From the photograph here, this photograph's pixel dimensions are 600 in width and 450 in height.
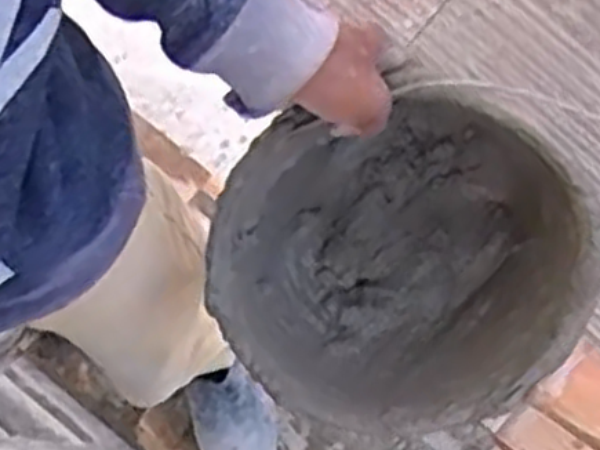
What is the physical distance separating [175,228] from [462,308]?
221mm

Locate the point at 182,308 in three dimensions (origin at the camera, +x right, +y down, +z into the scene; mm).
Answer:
(-90, 64, 765)

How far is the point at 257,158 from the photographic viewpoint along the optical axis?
0.62m

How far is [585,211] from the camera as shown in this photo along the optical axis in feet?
2.02

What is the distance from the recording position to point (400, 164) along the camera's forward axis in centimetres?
75.1

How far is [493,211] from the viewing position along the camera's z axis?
772mm

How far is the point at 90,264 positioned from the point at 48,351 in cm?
78.9

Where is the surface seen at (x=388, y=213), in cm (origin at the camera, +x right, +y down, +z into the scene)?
(6.7, -0.9, 76.2)

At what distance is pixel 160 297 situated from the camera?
0.73 metres

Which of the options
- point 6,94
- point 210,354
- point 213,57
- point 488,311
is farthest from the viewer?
point 210,354

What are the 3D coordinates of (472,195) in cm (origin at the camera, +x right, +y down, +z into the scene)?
(13.2, -2.3, 76.6)

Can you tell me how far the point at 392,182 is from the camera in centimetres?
75.2

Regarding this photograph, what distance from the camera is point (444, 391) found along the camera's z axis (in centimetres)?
68.4

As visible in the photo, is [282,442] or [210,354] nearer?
[210,354]

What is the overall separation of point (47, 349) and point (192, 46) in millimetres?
894

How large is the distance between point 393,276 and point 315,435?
24.69 inches

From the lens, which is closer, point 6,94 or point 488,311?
point 6,94

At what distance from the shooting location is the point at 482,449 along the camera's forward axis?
1.31m

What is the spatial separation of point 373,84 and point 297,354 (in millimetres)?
223

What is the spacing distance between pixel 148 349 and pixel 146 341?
15mm

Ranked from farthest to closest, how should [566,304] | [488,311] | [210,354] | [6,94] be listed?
[210,354] → [488,311] → [566,304] → [6,94]

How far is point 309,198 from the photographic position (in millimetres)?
751
